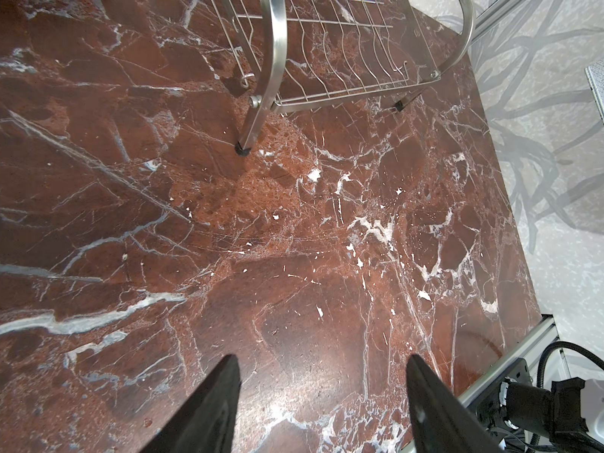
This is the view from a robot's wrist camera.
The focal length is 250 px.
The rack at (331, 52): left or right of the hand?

right

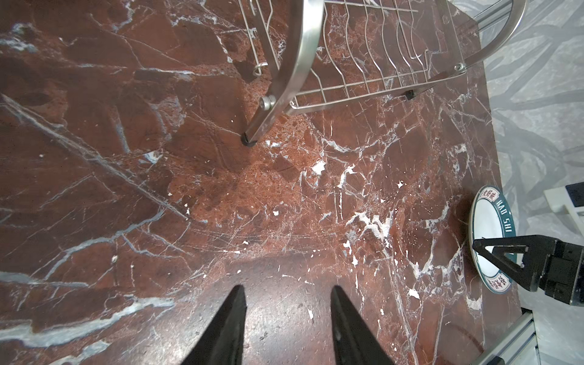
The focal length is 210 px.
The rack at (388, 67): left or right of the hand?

right

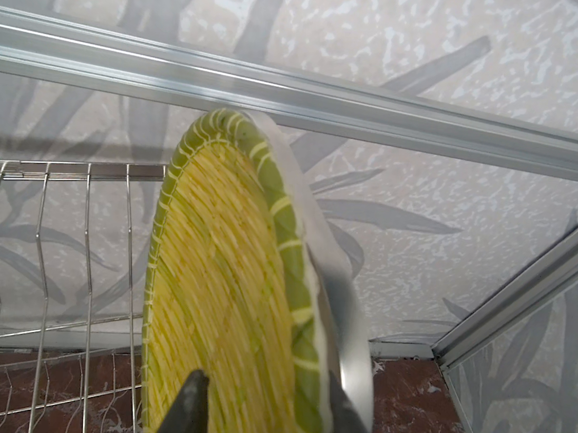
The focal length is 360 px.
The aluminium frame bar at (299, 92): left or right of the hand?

right

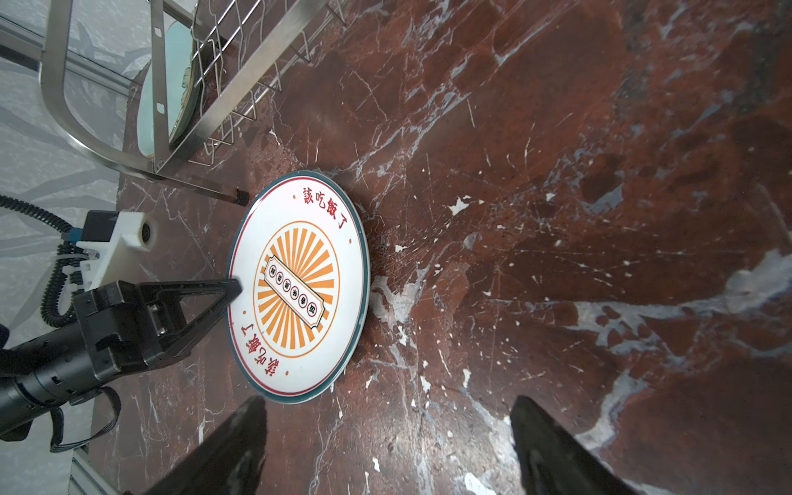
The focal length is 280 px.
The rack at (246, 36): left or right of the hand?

left

